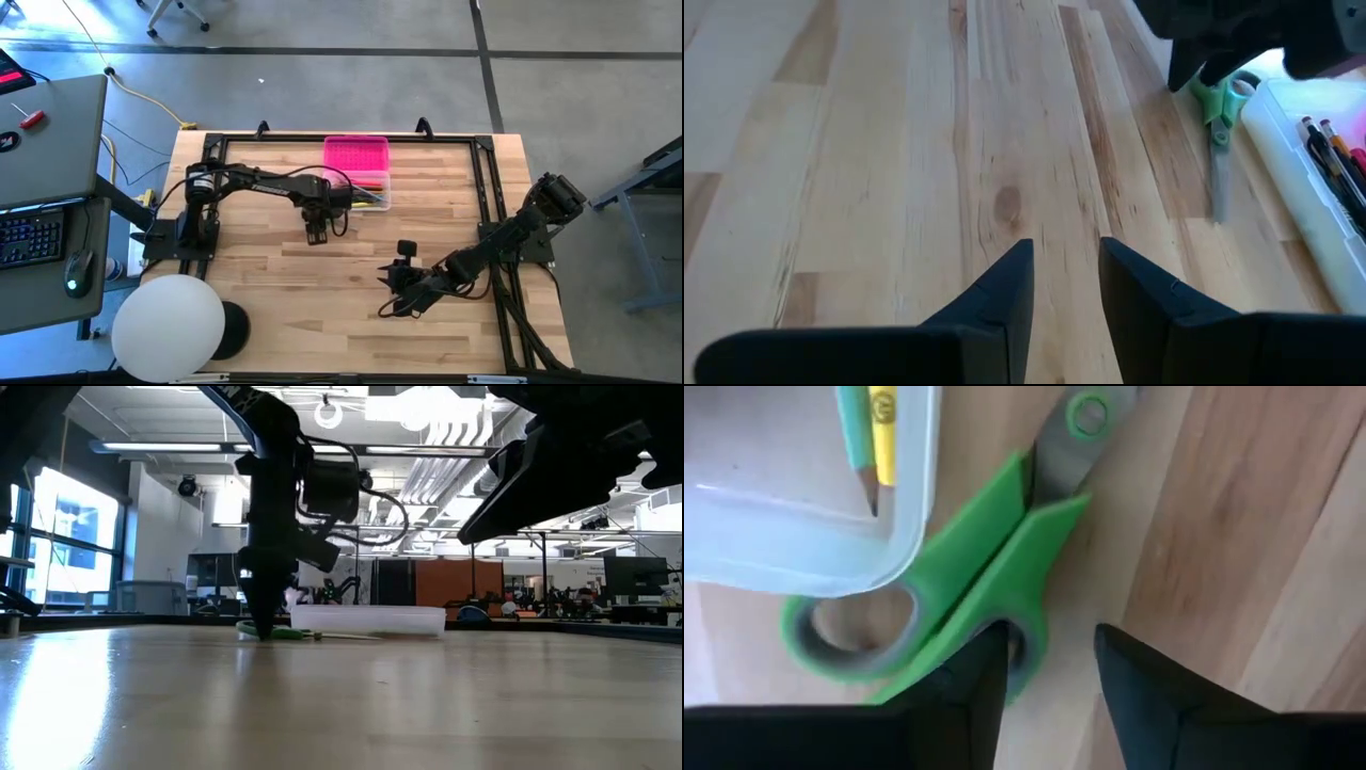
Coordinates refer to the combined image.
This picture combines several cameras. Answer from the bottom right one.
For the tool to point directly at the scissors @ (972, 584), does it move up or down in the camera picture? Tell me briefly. Head up to aim at the scissors @ (972, 584).
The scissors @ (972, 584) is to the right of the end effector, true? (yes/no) No
